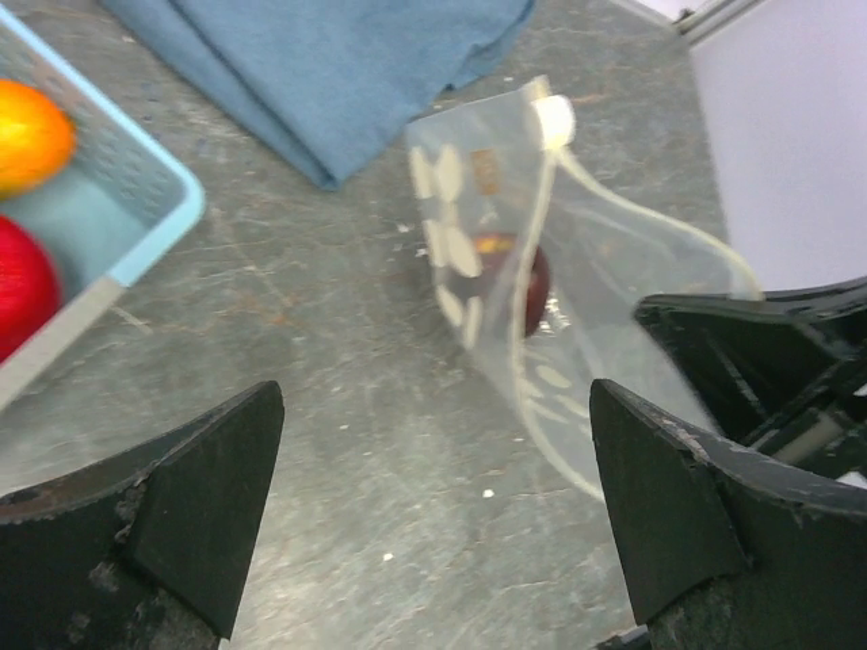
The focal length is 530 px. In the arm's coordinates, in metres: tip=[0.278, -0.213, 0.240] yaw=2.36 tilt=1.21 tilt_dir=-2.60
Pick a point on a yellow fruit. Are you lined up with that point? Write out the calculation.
Yellow fruit: at (37, 136)
Going straight down, the gripper lands at: (247, 432)
Error right in the image ≈ -0.122 m
Error up in the image ≈ 0.130 m
Image right, in the arm's axes = (cos(yaw), sin(yaw)) = (cos(2.36), sin(2.36)) = (-0.710, 0.704)
Image up, in the arm's axes = (-sin(yaw), cos(yaw)) = (-0.704, -0.710)
Move = error right · image right + error up · image up = -0.122 · (-0.710, 0.704) + 0.130 · (-0.704, -0.710) = (-0.005, -0.178) m
Goal = tip + move = (0.278, -0.213) + (-0.005, -0.178) = (0.273, -0.391) m
Distance to move = √((-0.005)² + (-0.178)²) = 0.178 m
Lined up (within 0.02 m)? 0.178 ≥ 0.02, so no
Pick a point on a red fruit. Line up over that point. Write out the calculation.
Red fruit: at (29, 278)
Going straight down, the gripper lands at: (247, 432)
Error right in the image ≈ -0.115 m
Error up in the image ≈ 0.062 m
Image right, in the arm's axes = (cos(yaw), sin(yaw)) = (cos(2.36), sin(2.36)) = (-0.710, 0.704)
Image up, in the arm's axes = (-sin(yaw), cos(yaw)) = (-0.704, -0.710)
Move = error right · image right + error up · image up = -0.115 · (-0.710, 0.704) + 0.062 · (-0.704, -0.710) = (0.038, -0.125) m
Goal = tip + move = (0.278, -0.213) + (0.038, -0.125) = (0.316, -0.338) m
Distance to move = √(0.038² + (-0.125)²) = 0.131 m
Lined up to begin with (within 0.02 m)? 0.131 ≥ 0.02, so no
